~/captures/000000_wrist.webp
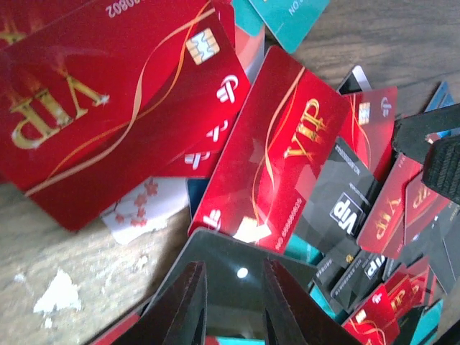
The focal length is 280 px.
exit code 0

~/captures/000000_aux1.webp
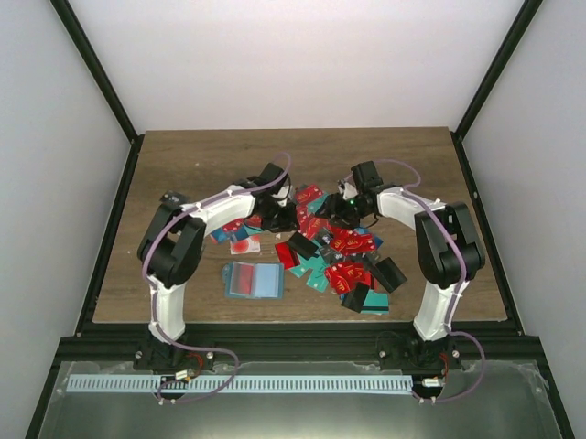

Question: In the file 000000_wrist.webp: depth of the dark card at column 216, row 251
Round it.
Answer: 0.12 m

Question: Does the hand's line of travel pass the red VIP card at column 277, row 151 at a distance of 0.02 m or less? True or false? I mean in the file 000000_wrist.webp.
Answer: false

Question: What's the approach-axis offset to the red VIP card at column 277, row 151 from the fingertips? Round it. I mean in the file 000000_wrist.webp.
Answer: 0.05 m

